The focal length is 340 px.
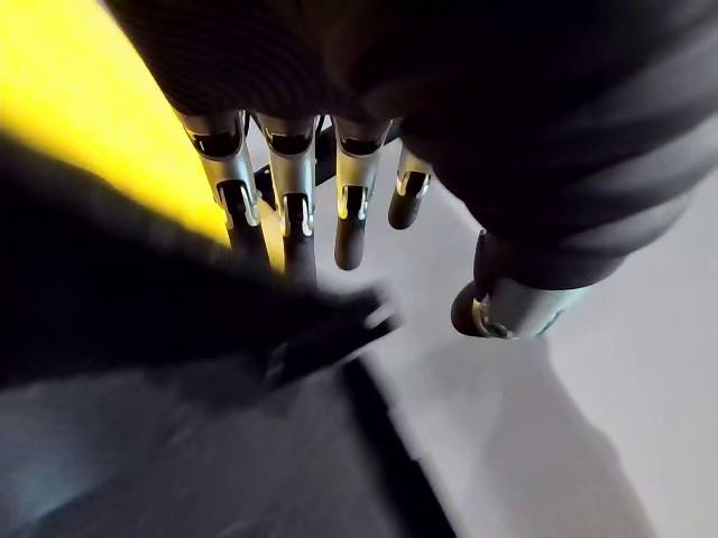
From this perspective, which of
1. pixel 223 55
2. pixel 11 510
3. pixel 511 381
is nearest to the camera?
pixel 11 510

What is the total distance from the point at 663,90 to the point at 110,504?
9.1 cm

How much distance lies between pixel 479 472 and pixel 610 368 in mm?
288

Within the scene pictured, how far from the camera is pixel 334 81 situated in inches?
2.48

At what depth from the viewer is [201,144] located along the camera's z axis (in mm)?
95

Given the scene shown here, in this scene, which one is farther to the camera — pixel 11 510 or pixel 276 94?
pixel 276 94

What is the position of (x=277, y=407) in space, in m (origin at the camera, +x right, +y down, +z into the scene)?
(-0.024, 0.033, 0.090)

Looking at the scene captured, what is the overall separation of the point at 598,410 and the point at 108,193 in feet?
2.336

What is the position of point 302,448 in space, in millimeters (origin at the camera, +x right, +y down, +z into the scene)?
(-17, 43, 88)

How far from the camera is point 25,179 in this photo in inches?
3.68

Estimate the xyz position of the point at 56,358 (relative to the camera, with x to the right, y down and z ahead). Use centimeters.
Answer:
(-5.1, 1.3, 5.6)

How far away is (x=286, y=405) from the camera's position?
0.302 feet

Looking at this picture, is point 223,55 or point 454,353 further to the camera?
point 454,353

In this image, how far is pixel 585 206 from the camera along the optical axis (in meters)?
0.055

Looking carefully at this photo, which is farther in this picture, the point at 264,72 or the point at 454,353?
the point at 454,353

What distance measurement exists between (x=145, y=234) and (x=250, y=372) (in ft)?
0.140

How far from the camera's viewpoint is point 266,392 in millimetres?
89

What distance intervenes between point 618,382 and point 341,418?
658mm

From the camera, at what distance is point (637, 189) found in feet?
0.168

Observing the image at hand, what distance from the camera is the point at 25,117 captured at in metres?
0.103

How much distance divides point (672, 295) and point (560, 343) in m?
0.210

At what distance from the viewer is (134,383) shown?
63mm

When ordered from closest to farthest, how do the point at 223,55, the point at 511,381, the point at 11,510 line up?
the point at 11,510 < the point at 223,55 < the point at 511,381
